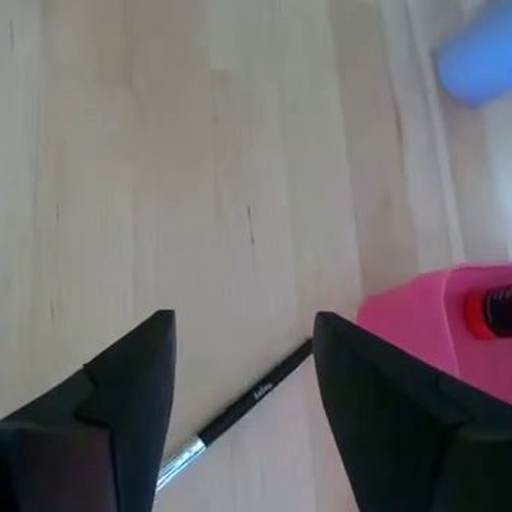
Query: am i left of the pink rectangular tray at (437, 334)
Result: yes
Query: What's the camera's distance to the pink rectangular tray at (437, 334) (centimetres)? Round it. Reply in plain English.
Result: The picture puts the pink rectangular tray at (437, 334) at a depth of 21 centimetres.
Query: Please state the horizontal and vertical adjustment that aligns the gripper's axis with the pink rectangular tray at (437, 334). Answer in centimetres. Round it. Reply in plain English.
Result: To line the gripper up with the pink rectangular tray at (437, 334) in its own frame, it should move 9 centimetres to the right and 5 centimetres down.
